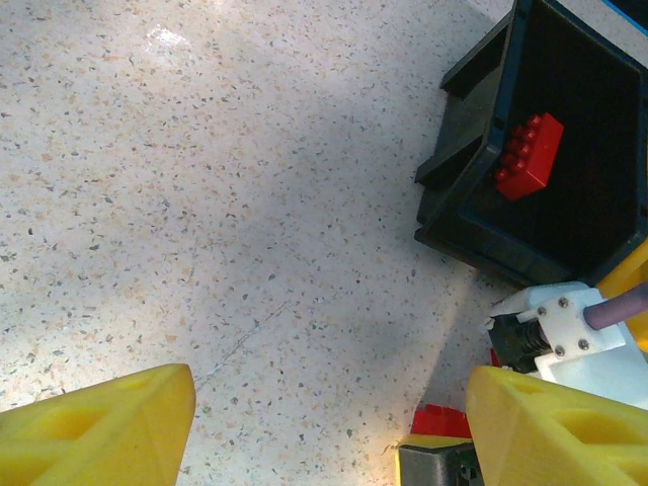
Operator: To get the yellow bin at (631, 272) out of the picture by the longest sideways route, do I slide it left or right?
A. right B. left
Robot: B
Operator: A card covers exactly one half of the image, right or left. Which half must it be if the part of the black bin at (541, 63) is hidden?
A. right B. left
Robot: A
Operator: Is the horizontal gap from the yellow bin at (631, 272) to the left edge bigger than half the image width?
A. yes B. no
Robot: A
